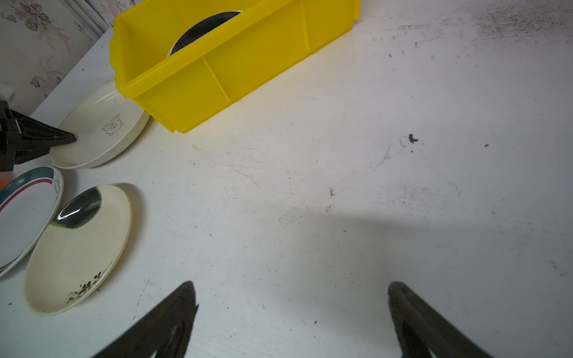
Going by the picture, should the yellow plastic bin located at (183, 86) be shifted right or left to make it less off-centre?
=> right
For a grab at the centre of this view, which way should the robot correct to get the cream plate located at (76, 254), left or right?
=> left
